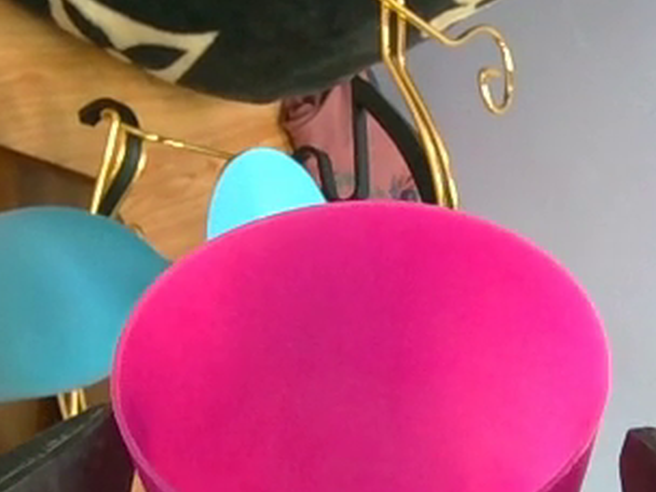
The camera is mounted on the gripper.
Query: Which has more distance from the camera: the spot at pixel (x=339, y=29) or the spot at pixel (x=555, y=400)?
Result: The spot at pixel (x=339, y=29)
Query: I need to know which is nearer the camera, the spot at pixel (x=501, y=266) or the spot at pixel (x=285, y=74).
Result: The spot at pixel (x=501, y=266)
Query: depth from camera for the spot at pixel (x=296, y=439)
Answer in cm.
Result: 18.1 centimeters
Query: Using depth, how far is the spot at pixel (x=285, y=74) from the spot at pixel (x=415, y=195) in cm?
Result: 38.1 centimeters
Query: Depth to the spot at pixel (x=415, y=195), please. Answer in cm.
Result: 94.2 centimeters
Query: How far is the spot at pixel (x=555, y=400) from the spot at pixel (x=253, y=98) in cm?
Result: 49.7 centimeters
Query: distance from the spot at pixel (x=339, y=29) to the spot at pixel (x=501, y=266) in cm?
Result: 41.2 centimeters
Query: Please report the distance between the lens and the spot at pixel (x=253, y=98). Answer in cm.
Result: 62.7 centimeters
